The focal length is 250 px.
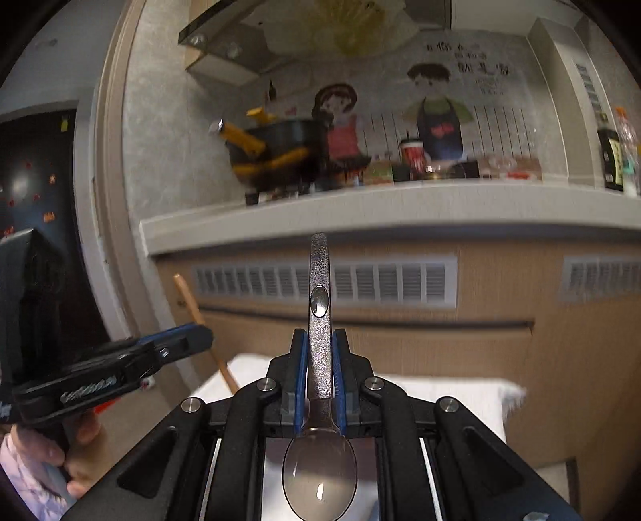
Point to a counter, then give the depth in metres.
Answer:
(381, 204), 0.321 metres

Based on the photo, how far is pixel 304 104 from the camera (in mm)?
866

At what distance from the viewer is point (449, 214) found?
285 millimetres

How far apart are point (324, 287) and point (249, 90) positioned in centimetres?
124.5

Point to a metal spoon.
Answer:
[319,288]

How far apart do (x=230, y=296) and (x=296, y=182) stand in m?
0.347

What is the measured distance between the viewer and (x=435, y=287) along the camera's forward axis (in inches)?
13.64

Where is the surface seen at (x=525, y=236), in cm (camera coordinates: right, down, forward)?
(29.8, -5.2, 26.2)

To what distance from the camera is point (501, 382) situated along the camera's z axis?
32.3 cm

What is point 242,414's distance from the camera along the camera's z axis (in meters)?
0.065

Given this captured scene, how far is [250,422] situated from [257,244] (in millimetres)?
425

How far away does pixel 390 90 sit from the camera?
71.3cm

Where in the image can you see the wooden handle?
[192,304]

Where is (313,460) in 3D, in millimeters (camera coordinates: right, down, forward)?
(-3, 79, 82)

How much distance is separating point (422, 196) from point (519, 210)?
0.141m

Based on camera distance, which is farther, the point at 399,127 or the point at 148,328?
the point at 399,127

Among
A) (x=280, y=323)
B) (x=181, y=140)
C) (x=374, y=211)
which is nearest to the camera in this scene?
(x=374, y=211)

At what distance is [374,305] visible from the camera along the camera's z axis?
399 mm

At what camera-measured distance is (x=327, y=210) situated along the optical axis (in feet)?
1.168

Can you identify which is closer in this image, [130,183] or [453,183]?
[453,183]
